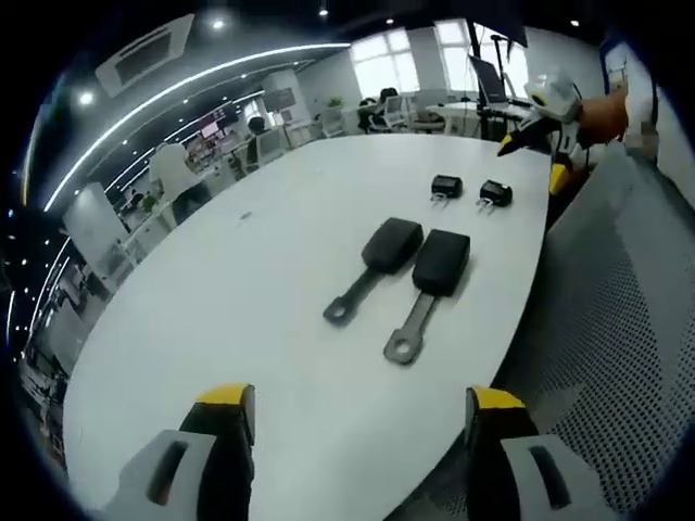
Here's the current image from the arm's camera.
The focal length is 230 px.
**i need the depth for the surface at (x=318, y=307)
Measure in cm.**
Roughly 23.1 cm from the viewpoint.

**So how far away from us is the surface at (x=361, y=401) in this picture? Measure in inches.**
It's roughly 6.3 in from the lens.

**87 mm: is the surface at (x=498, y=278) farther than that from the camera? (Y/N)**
Y

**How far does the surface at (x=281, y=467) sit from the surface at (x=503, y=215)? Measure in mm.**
Just about 375 mm.

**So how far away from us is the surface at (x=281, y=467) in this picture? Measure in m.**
About 0.129 m.

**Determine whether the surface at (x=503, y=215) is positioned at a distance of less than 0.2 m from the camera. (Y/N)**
N

